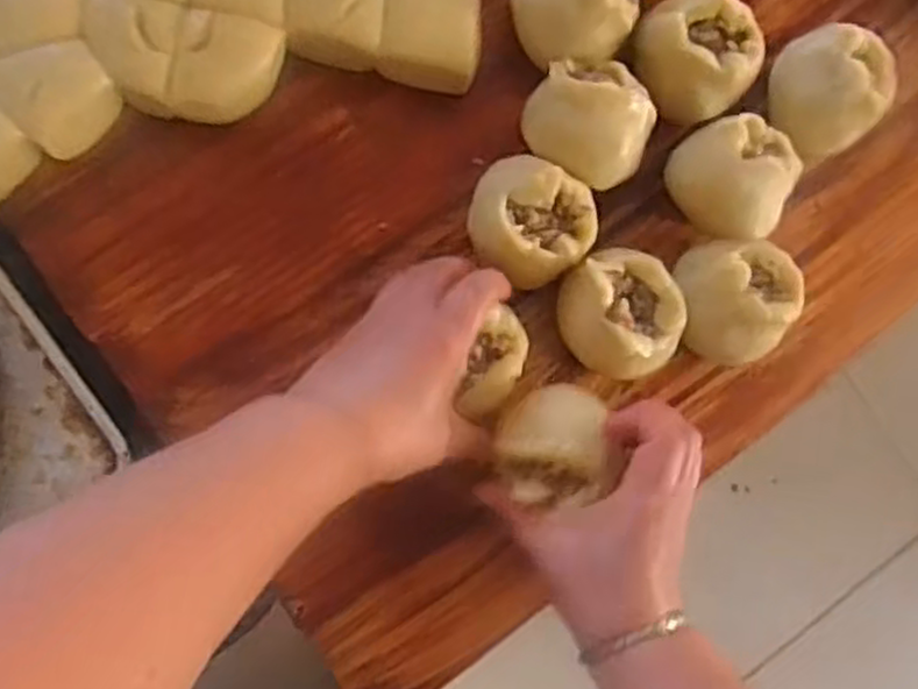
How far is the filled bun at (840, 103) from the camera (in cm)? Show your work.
Edge pixels: (777, 130), (883, 41)
Real span ≈ 8.8 cm
Span in pixels = √((883 - 777)² + (130 - 41)²) = 138 px
Focal length ≈ 850 px
Depth = focal length · real span / span in pixels = 850 · 8.8 / 138 = 54.2 cm
